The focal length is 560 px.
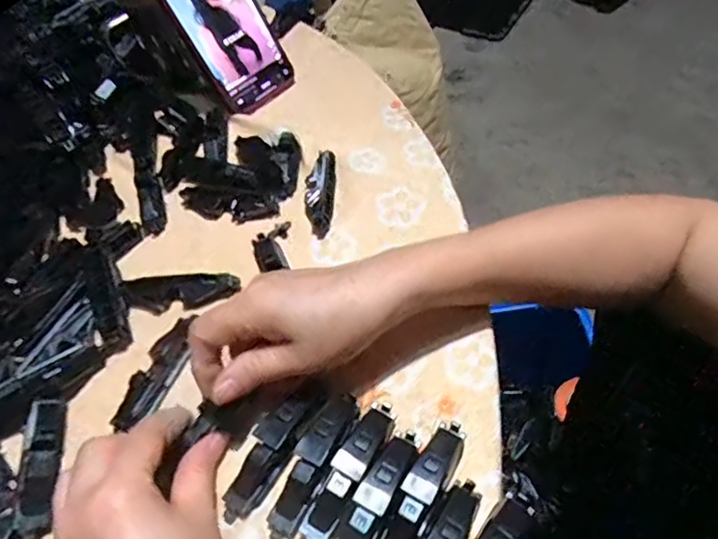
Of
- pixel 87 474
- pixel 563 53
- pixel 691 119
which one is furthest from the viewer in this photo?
pixel 563 53

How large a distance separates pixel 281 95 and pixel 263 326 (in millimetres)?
287

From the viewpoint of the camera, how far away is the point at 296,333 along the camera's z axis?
0.29 metres

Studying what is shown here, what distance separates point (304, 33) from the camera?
569 millimetres

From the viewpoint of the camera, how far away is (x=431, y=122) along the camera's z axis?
1.01 metres

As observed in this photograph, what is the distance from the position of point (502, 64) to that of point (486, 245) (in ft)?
4.35

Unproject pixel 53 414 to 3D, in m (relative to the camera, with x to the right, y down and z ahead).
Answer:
(-0.181, 0.086, 0.356)

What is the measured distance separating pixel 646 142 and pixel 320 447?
1.43m

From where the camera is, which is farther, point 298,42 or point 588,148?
point 588,148

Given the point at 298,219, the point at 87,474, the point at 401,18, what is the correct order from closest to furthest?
the point at 87,474
the point at 298,219
the point at 401,18

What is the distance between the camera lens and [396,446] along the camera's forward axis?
0.31 m

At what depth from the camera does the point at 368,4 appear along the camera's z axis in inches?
35.85

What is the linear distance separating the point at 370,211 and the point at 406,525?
22.1cm

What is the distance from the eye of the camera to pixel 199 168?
1.512ft

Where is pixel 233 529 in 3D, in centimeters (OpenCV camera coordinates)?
(-6.5, 13.6, 30.6)

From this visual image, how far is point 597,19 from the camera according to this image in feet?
4.96

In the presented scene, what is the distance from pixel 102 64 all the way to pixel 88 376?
29.3 centimetres

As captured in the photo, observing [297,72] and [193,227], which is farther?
[297,72]

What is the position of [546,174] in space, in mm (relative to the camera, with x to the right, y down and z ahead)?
(523, -265, 1497)

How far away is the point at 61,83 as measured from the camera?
1.592 feet

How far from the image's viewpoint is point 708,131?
54.08 inches

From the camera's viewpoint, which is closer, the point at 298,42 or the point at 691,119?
the point at 298,42

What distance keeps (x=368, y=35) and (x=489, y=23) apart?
0.77 m
